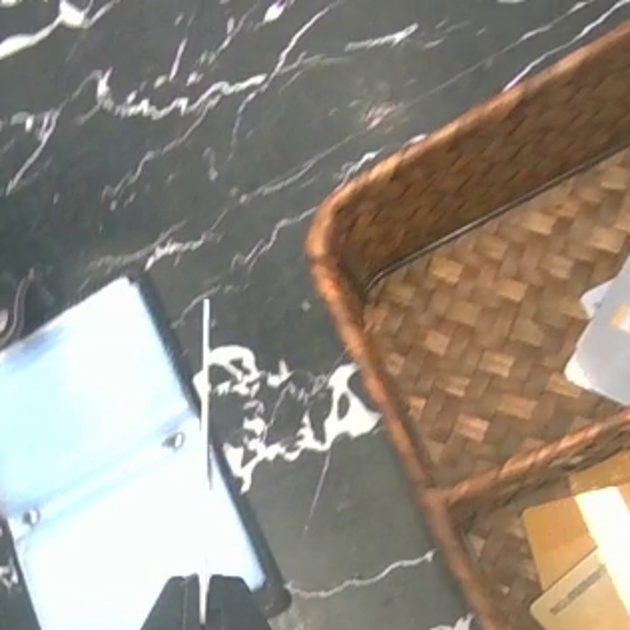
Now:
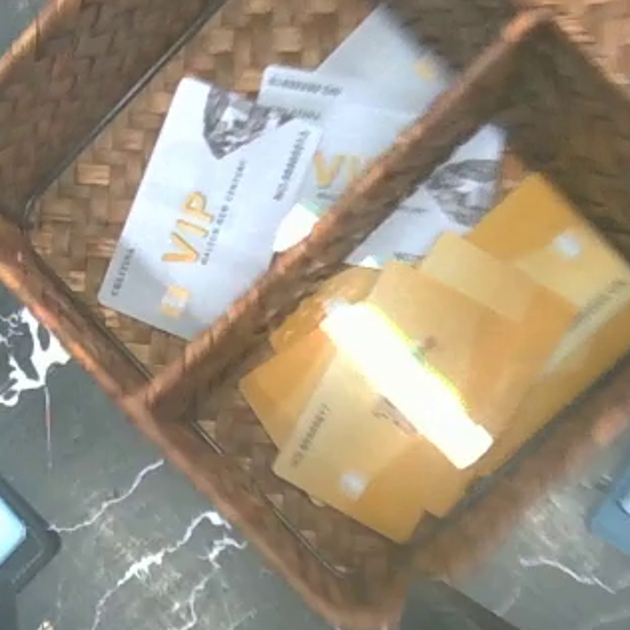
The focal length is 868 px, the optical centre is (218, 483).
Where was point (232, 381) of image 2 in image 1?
[516, 508]
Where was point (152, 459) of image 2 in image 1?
[409, 556]
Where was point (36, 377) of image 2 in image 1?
[323, 441]
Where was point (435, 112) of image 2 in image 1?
out of view
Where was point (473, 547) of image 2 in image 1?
out of view
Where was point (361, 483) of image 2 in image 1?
out of view
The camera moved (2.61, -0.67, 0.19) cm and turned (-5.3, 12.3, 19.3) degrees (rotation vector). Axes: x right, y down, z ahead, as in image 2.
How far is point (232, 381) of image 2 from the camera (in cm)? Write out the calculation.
In image 1: (516, 508)
Lens distortion: small
With the camera's turn undone = (516, 508) rotated by (5.3, -12.3, -19.3) degrees = (302, 364)
Disparity in x = 302 − 232 = 70 px
Pixels from centre = 302 − 218 = 84 px
Depth = (focal length × move right − pixels from centre × move ahead) ÷ disparity = (868 × 2.61 − 84 × 0.19) ÷ 70 = (2265.48 − 15.96) ÷ 70 = 2249.52 ÷ 70 = 32.1 cm
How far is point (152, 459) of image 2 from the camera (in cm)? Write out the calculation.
In image 1: (409, 556)
Lens distortion: small
With the camera's turn undone = (409, 556) rotated by (5.3, -12.3, -19.3) degrees = (223, 441)
Disparity in x = 223 − 152 = 71 px
Pixels from centre = 223 − 218 = 5 px
Depth = (focal length × move right − pixels from centre × move ahead) ÷ disparity = (868 × 2.61 − 5 × 0.19) ÷ 71 = (2265.48 − 0.95) ÷ 71 = 2264.53 ÷ 71 = 31.9 cm
